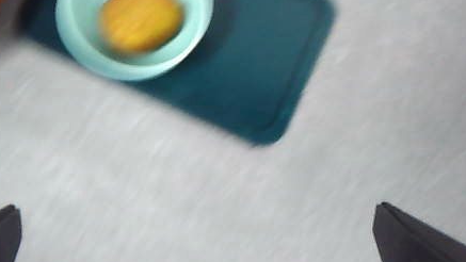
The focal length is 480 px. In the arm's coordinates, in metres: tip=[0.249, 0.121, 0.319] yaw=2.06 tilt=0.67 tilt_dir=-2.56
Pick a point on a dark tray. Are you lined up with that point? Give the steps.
Dark tray: at (242, 81)
Spot straight below the gripper: (220, 241)
Offset right in the picture: about 0.020 m
Offset up in the picture: about 0.140 m
Picture right, in the arm's axes = (cos(yaw), sin(yaw)) = (cos(2.06), sin(2.06)) = (-0.470, 0.883)
Picture up, in the arm's axes = (-sin(yaw), cos(yaw)) = (-0.883, -0.470)
Move = offset right * picture right + offset up * picture up = 0.020 * (-0.470, 0.883) + 0.140 * (-0.883, -0.470) = (-0.133, -0.048) m
New position = tip + move = (0.249, 0.121) + (-0.133, -0.048) = (0.116, 0.073) m
Length of the move = sqrt((-0.133)^2 + (-0.048)^2) = 0.141 m
Lined up (within 0.02 m)? 0.141 >= 0.02, so no
